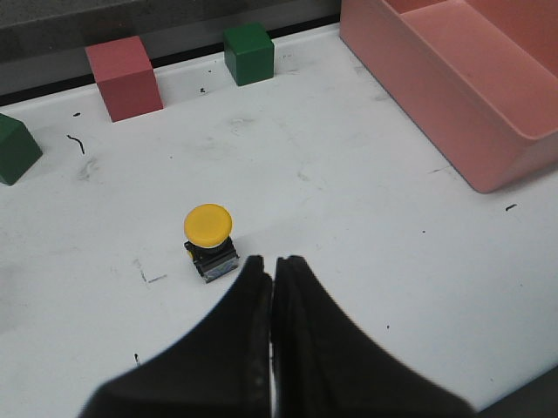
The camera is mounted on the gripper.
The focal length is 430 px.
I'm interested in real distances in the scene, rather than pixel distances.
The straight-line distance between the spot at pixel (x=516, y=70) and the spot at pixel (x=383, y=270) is 35 centimeters.
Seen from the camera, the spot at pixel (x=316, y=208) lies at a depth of 44 centimeters.
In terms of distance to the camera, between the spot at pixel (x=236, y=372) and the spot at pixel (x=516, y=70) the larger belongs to the spot at pixel (x=516, y=70).
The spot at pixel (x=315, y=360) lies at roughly 7 centimeters from the camera.
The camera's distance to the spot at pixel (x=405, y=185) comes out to 46 centimeters.
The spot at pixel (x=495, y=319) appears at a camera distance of 38 centimeters.
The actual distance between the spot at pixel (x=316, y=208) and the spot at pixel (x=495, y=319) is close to 19 centimeters.
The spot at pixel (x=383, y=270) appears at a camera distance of 40 centimeters.
